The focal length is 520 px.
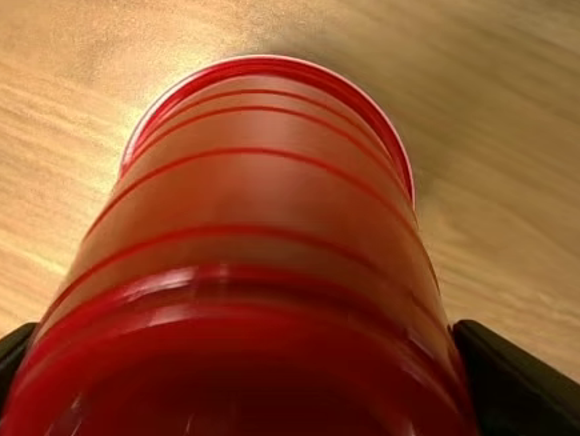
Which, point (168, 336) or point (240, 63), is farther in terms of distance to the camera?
point (240, 63)

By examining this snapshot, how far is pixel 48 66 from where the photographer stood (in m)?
0.191

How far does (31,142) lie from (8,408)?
15.6 cm

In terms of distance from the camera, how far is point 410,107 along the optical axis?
0.188 meters

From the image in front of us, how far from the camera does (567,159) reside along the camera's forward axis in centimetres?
19.0

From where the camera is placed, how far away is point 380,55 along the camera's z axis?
0.183 metres

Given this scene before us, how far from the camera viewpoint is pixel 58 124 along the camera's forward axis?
19.8 cm

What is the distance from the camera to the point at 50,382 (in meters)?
0.068

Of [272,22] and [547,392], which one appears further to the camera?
[272,22]

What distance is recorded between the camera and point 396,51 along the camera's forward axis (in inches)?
7.15

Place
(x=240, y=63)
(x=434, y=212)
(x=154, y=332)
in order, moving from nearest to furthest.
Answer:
(x=154, y=332) → (x=240, y=63) → (x=434, y=212)

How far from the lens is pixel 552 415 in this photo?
0.073m

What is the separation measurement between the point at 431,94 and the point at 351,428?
5.48 inches

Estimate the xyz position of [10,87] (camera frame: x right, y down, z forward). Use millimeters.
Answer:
(-111, -52, 195)

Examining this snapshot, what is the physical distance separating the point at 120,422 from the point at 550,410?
58mm

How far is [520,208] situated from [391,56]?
0.239 ft

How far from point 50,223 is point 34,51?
7.0 cm

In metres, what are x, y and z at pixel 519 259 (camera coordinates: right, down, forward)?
(0.085, 0.015, 0.203)

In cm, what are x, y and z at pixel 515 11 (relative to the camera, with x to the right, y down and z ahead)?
(7.5, -6.9, 17.5)

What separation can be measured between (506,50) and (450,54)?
1.8 centimetres

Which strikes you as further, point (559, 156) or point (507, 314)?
point (507, 314)

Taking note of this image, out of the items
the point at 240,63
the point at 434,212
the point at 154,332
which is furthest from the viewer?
the point at 434,212

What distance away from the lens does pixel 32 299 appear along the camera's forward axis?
0.224m
